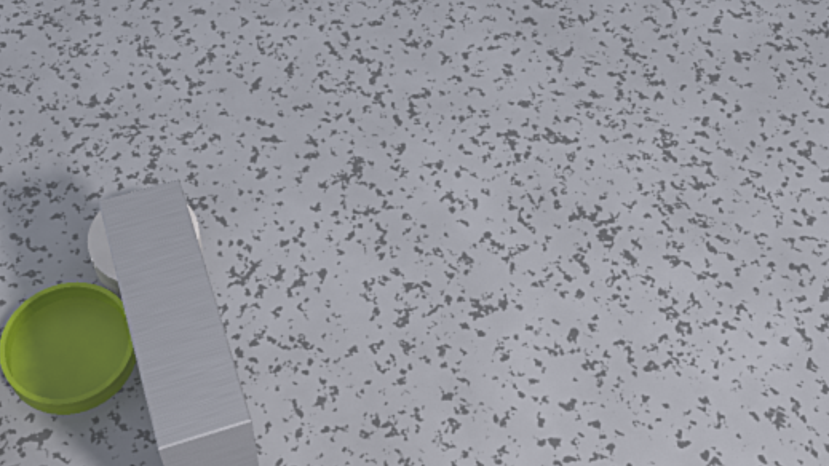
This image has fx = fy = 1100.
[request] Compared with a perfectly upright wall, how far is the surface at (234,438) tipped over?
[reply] Roughly 0°.
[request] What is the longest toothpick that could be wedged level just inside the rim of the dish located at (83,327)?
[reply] Roughly 0.069 m.
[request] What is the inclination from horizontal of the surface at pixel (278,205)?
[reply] Roughly 0°.
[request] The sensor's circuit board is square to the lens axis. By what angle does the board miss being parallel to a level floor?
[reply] Roughly 32°.
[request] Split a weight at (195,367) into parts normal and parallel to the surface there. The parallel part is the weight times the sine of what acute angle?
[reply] Roughly 0°.
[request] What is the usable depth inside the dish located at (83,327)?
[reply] Roughly 0.012 m.
